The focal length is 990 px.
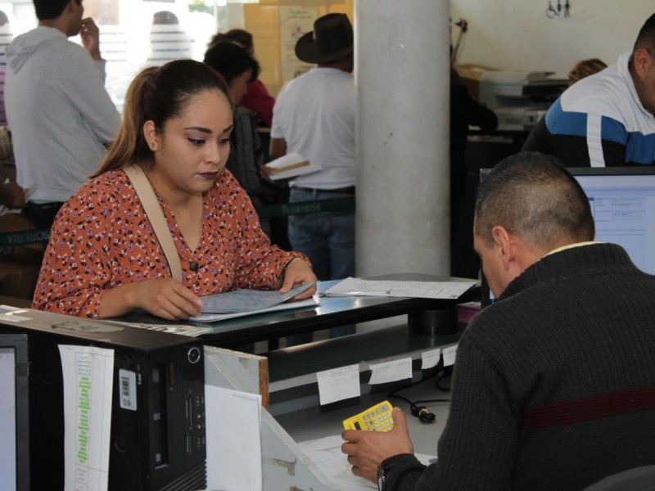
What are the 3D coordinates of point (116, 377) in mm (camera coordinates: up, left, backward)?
(-209, 333, -1559)

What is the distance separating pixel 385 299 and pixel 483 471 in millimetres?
893

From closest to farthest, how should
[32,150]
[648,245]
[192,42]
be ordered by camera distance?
[648,245]
[32,150]
[192,42]

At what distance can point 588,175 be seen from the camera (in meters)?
2.48

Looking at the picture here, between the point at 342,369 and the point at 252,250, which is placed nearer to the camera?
the point at 342,369

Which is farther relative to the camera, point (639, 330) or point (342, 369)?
point (342, 369)

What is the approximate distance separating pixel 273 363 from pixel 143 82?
820 millimetres

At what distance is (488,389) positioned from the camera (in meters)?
1.46

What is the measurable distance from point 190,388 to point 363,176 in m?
2.45

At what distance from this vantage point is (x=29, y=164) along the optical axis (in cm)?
409

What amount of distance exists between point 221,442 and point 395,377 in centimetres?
68

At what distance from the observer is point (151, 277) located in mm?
2375

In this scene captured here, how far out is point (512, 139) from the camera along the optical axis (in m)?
6.27

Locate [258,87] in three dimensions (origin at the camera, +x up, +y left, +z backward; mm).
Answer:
(969, 423, -6035)

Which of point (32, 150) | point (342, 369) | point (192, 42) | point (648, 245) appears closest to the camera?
point (342, 369)

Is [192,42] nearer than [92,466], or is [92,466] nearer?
[92,466]

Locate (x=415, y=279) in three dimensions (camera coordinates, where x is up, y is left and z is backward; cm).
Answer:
(-9, -24, -270)

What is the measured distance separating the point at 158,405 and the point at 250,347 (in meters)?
1.63

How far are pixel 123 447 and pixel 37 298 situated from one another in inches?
33.2

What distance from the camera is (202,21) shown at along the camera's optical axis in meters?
6.40

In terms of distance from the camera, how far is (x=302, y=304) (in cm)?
224

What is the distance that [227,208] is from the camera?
105 inches

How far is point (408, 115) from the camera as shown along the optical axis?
3889 mm
